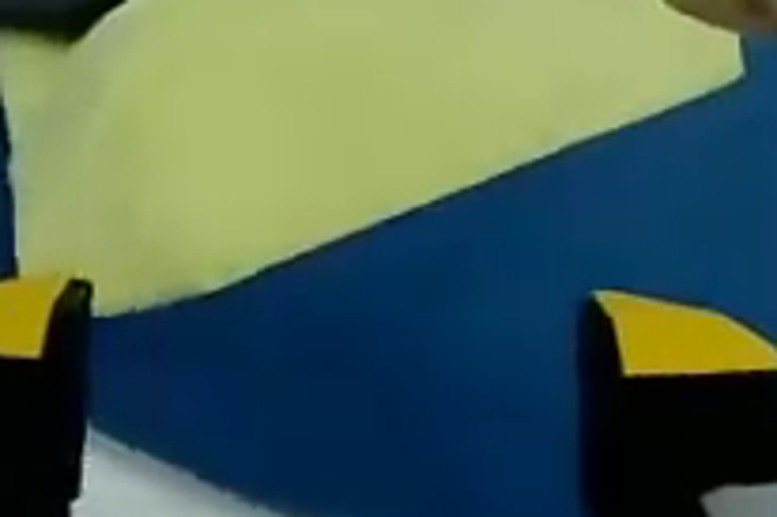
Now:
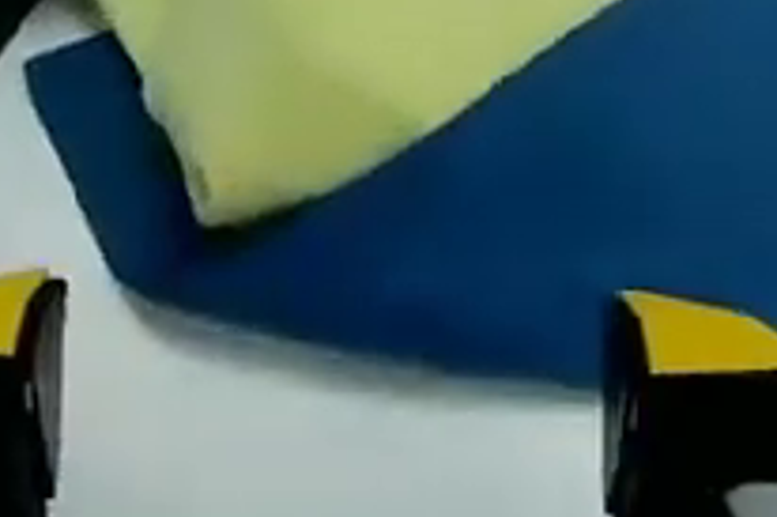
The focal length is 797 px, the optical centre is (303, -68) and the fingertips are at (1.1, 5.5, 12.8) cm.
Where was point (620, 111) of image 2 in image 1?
[455, 287]
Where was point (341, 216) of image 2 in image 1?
[144, 338]
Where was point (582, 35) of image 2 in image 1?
[443, 207]
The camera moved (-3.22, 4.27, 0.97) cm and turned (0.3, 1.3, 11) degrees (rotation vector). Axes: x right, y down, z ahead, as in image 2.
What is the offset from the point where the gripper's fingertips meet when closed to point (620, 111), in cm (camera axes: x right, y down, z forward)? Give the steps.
Match in image 1: (455, 287)
Lens distortion: too large to triangulate
Depth ≈ 15.4 cm
Right of the camera ≈ 6.6 cm
Down from the camera ≈ 3.7 cm
From the fingertips = (right, down, depth) − fingertips = (6.6, 3.7, 15.4) − (1.1, 5.5, 12.8) = (5.5, -1.8, 2.6) cm
Between the fingers? no
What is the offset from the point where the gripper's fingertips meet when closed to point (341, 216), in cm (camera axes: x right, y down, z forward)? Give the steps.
Match in image 1: (144, 338)
Lens distortion: too large to triangulate
Depth ≈ 15.0 cm
Right of the camera ≈ 0.7 cm
Down from the camera ≈ 5.6 cm
From the fingertips = (right, down, depth) − fingertips = (0.7, 5.6, 15.0) − (1.1, 5.5, 12.8) = (-0.4, 0.1, 2.2) cm
Between the fingers? no
